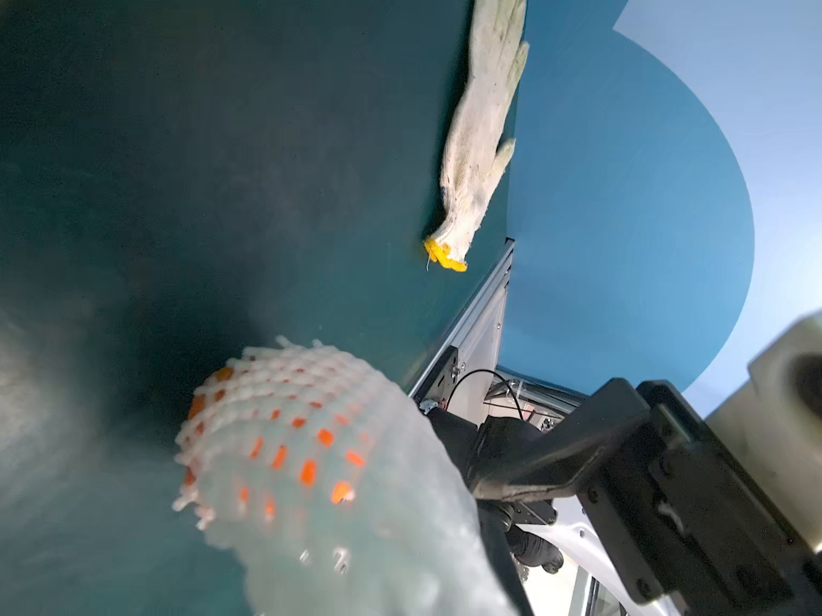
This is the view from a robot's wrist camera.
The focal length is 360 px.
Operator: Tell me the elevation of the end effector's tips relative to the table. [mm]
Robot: 120 millimetres
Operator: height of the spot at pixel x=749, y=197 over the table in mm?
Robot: 251 millimetres
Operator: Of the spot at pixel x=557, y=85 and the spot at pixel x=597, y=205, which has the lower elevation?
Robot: the spot at pixel x=557, y=85
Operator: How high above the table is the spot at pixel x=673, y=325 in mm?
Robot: 251 millimetres
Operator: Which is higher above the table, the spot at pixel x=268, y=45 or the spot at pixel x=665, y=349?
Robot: the spot at pixel x=665, y=349
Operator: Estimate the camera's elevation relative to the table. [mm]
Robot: 132 millimetres
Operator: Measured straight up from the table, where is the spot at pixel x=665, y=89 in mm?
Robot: 133 millimetres
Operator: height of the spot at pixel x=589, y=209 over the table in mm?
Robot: 94 millimetres
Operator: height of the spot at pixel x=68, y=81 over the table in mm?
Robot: 0 millimetres
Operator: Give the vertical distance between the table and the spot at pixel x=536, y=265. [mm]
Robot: 42 millimetres
